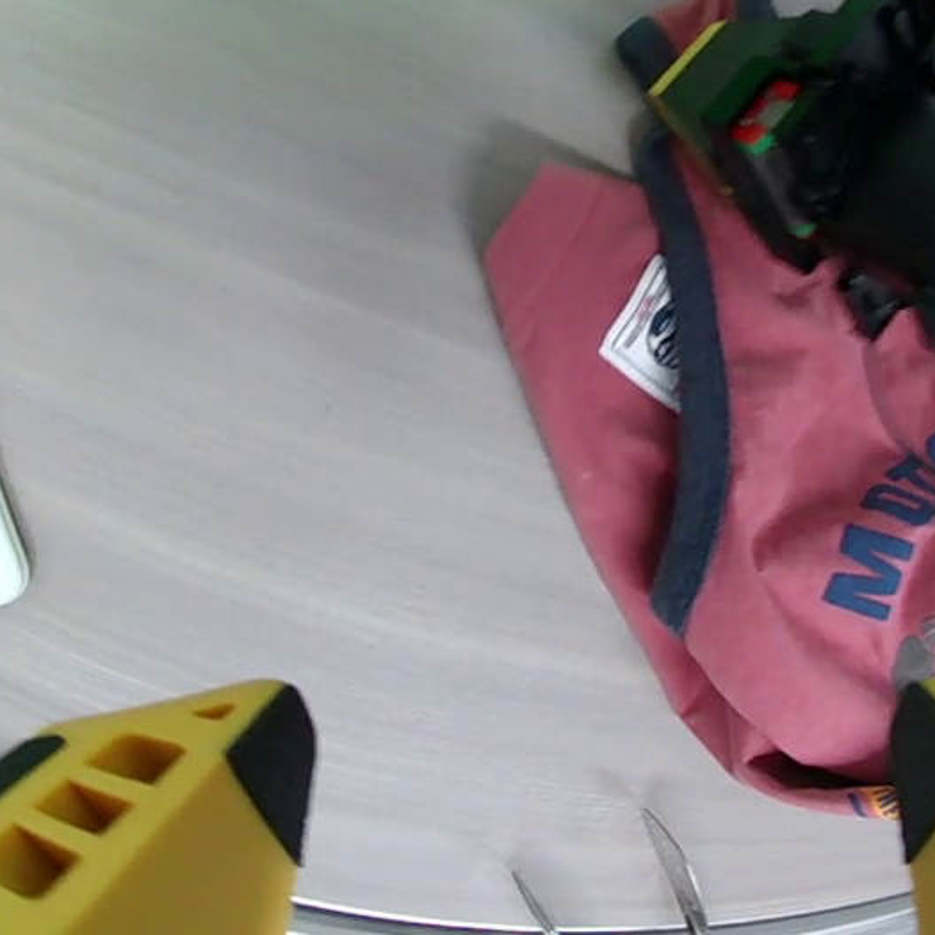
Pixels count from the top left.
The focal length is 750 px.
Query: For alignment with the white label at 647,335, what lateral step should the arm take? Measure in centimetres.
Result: Right: 2.1 centimetres
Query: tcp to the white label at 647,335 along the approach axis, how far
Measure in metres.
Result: 0.169 metres
